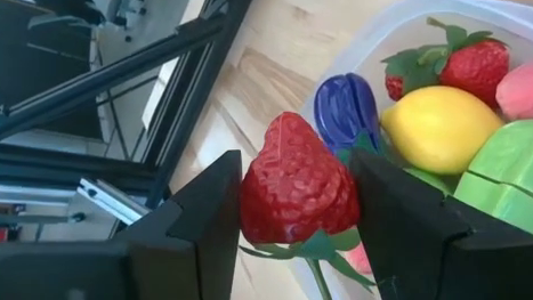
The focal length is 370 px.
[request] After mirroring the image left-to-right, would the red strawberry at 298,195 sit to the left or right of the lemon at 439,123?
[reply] right
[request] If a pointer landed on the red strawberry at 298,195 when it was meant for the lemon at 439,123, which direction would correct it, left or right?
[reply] right
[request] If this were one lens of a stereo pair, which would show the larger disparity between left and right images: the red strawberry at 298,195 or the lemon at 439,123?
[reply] the red strawberry
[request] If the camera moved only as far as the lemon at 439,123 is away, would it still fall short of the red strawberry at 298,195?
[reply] no
